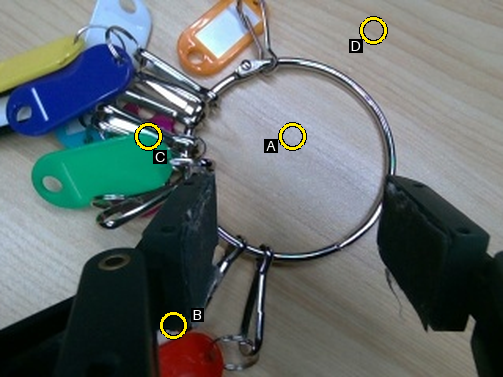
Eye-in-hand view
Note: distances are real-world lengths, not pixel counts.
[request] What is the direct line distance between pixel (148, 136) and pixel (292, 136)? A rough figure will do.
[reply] 2 inches
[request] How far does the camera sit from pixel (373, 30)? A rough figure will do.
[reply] 6 inches
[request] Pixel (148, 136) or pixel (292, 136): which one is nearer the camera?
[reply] pixel (148, 136)
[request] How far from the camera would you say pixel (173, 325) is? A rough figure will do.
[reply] 3 inches
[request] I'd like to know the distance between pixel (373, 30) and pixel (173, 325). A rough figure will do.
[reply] 6 inches
